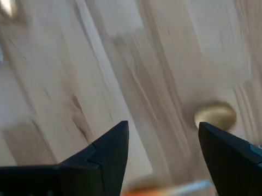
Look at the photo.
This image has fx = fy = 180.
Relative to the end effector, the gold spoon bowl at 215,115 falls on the right.
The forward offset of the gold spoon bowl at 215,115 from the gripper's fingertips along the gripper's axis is 6.7 centimeters.
